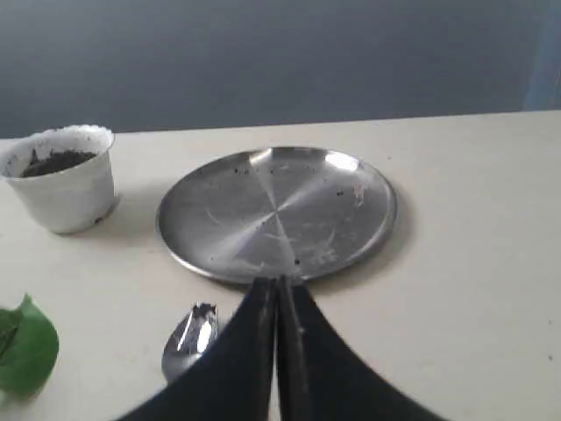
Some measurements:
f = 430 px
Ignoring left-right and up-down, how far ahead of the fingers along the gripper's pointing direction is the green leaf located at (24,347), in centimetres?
I'd say 17.5 centimetres.

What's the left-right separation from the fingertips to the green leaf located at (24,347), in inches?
7.7 inches to the left, more or less.

